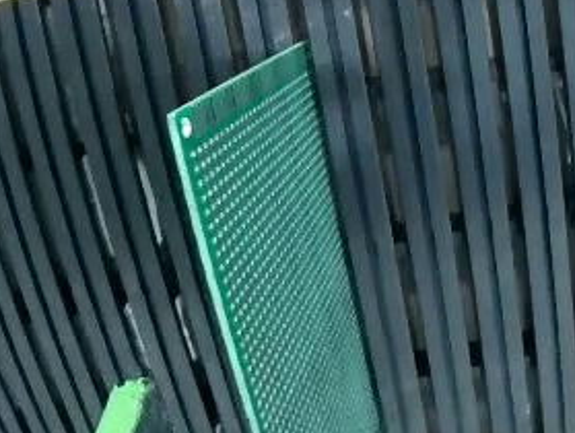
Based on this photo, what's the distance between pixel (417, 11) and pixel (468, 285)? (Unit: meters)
Close to 0.077 meters.
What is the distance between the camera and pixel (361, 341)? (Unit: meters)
Approximately 0.207 meters.
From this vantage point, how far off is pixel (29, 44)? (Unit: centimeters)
18.4 centimeters.
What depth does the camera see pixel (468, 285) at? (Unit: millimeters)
About 202 millimeters from the camera.
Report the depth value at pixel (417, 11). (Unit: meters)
Pixel (417, 11) sits about 0.175 meters away.
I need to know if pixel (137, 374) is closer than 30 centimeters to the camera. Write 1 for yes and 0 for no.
1
